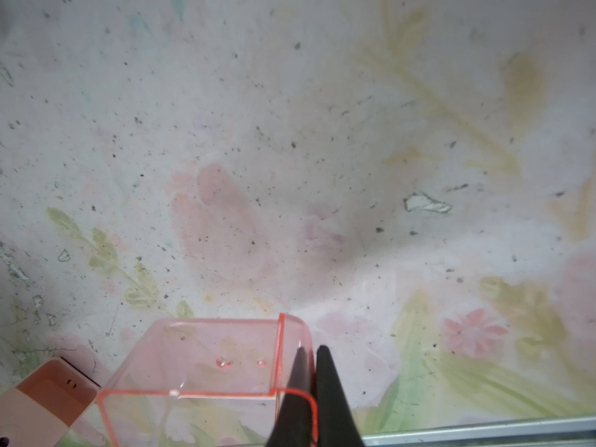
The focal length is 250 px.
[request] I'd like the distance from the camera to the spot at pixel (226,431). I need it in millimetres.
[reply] 224 mm
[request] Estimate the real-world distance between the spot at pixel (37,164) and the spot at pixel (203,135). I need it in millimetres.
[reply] 115 mm
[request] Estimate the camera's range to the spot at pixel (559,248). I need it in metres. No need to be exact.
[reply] 0.10 m
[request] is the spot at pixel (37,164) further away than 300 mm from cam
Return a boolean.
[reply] false
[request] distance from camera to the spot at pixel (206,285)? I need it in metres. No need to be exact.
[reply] 0.16 m
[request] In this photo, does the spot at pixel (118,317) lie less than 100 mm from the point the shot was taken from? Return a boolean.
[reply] false
